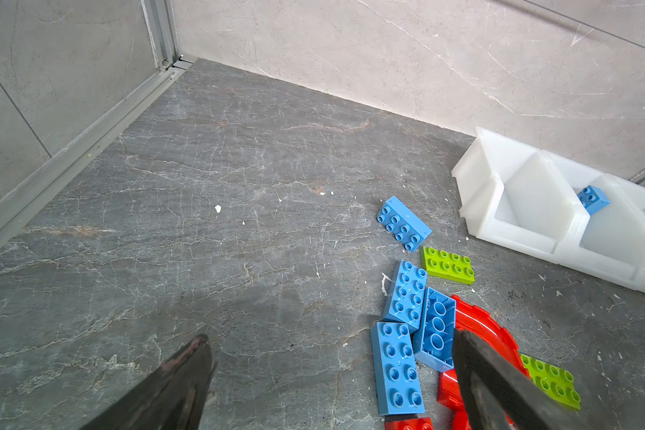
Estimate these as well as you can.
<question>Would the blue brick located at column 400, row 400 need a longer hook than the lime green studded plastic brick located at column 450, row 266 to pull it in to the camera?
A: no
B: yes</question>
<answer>A</answer>
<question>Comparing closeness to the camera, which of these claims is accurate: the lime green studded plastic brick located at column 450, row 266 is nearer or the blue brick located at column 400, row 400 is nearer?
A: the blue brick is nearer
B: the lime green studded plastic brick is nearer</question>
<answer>A</answer>
